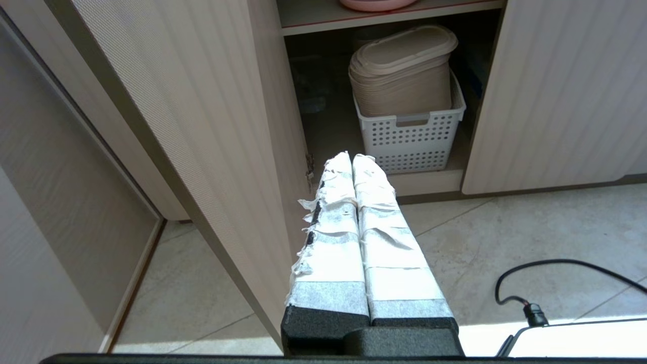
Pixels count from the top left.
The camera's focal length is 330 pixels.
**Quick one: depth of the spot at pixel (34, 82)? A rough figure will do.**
61 cm

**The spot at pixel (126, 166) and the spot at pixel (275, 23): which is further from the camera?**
the spot at pixel (126, 166)

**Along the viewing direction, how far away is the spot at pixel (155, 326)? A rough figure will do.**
77 cm

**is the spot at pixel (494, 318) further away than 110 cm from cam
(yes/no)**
no

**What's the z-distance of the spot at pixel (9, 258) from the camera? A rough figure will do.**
54 cm

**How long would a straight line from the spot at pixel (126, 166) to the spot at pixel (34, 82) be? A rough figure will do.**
24 cm

